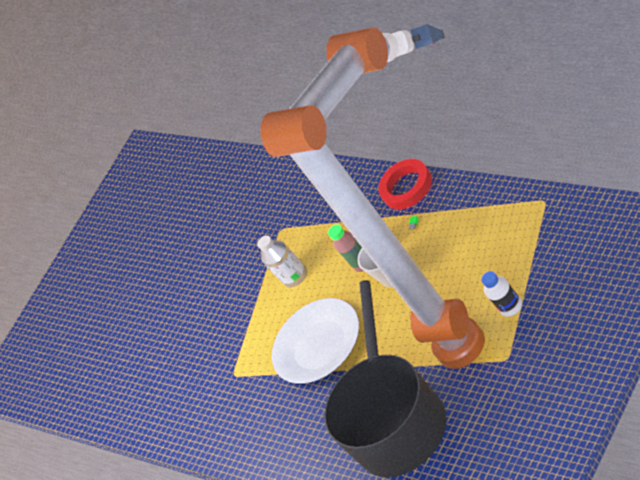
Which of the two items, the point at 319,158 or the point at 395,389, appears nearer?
the point at 319,158

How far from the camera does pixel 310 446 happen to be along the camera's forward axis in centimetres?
363.6

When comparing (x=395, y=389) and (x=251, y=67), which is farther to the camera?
(x=251, y=67)

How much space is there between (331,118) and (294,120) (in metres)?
2.118

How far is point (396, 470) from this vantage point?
3465 millimetres

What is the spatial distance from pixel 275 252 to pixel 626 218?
735 millimetres

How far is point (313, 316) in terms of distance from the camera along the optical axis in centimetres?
382.4

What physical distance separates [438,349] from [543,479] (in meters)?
0.373

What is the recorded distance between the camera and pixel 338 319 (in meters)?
3.787

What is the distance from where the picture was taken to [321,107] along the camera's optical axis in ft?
10.499

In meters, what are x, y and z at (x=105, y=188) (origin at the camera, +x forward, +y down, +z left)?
(4.449, -0.122, 0.506)

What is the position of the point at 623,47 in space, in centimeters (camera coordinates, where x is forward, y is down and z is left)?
(481.3, -49.2, -77.5)

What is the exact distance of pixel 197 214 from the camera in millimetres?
4219

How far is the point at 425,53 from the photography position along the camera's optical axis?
204.63 inches

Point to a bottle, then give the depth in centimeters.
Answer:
(346,245), 378.5 centimeters

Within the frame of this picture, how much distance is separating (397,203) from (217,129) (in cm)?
168.2

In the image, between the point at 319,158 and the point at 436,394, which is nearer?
the point at 319,158

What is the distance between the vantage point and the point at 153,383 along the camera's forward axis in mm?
3969
